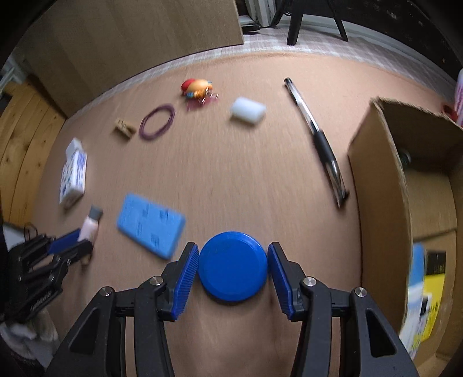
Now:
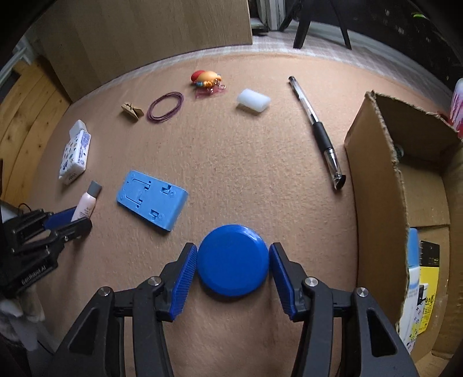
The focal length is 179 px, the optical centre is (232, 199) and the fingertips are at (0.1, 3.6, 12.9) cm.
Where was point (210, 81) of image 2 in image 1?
[201, 90]
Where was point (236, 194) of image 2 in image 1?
[234, 216]
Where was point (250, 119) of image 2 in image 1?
[245, 132]
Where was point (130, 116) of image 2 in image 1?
[123, 134]
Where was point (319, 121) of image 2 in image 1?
[320, 130]
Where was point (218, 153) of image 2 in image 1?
[214, 172]
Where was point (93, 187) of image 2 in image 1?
[94, 211]
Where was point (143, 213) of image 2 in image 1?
[144, 238]
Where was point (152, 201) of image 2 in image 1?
[152, 226]
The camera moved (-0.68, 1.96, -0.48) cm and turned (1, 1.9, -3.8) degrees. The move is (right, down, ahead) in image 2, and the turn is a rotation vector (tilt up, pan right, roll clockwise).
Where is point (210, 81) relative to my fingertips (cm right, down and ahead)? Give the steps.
In image 1: (201, 90)
Lens distortion: too large to triangulate
Depth ≈ 18.1 cm
Right of the camera ≈ -2.6 cm
Down from the camera ≈ -14.2 cm
Offset = (right, down, depth) − fingertips = (-2.6, -14.2, 18.1) − (0.1, 3.6, 12.9) = (-2.7, -17.8, 5.2) cm
If I closed now, would that point be between the fingertips? no
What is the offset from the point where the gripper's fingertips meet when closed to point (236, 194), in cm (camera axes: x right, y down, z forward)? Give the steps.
In image 1: (234, 216)
Lens distortion: small
Without the rotation = (234, 216) rotated by (-1, -1.9, 3.8) degrees = (227, 219)
Shift in y = 219 − 194 = 25 px
Pixels from centre = 219 − 199 = 20 px
Depth = (focal length × move down − pixels from centre × move ahead) / shift = (179 × 1.96 − 20 × (-0.48)) / 25 = (350.84 − (-9.6)) / 25 = 360.44 / 25 = 14.4 cm
Right of the camera = (x − centre x) × depth / focal length = (236 − 232) × 14.4 / 179 = 0.3 cm
Down from the camera = (y − centre y) × depth / focal length = (194 − 199) × 14.4 / 179 = -0.4 cm
Offset = (right, down, depth) − fingertips = (0.3, -0.4, 14.4) − (0.1, 3.6, 12.9) = (0.2, -4.0, 1.5) cm
If I closed now, would that point be between the fingertips? no
